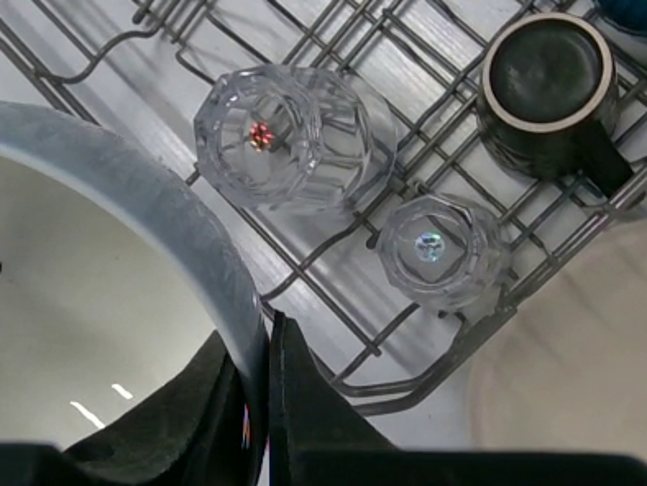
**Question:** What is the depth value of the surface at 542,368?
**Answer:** approximately 35 centimeters

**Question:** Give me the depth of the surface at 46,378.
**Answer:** approximately 17 centimeters

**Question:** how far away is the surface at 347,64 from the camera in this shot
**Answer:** approximately 38 centimeters

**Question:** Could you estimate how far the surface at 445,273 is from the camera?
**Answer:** approximately 29 centimeters

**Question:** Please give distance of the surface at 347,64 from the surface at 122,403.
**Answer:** approximately 26 centimeters

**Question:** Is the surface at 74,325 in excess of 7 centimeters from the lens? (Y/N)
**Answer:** Y

